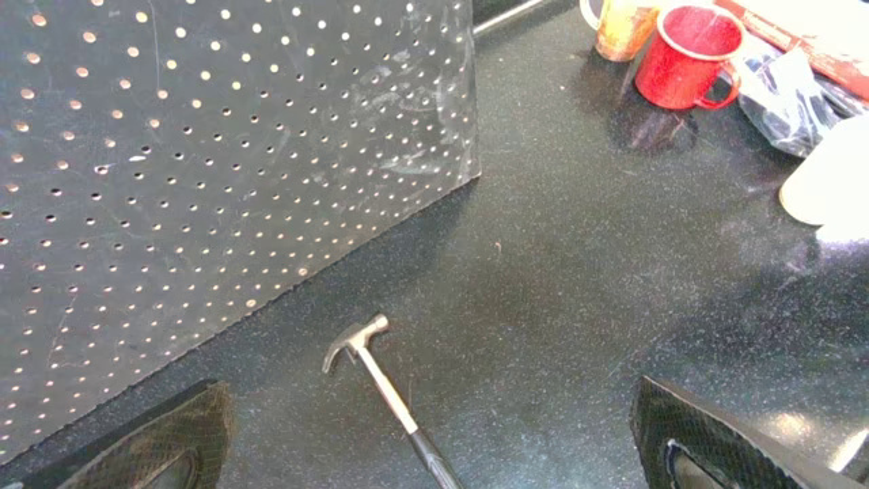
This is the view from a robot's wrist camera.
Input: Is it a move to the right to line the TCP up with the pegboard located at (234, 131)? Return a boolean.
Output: False
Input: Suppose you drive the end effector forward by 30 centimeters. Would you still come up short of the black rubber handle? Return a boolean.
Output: False
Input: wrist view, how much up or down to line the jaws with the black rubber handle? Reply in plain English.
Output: Should be 23 centimeters down.
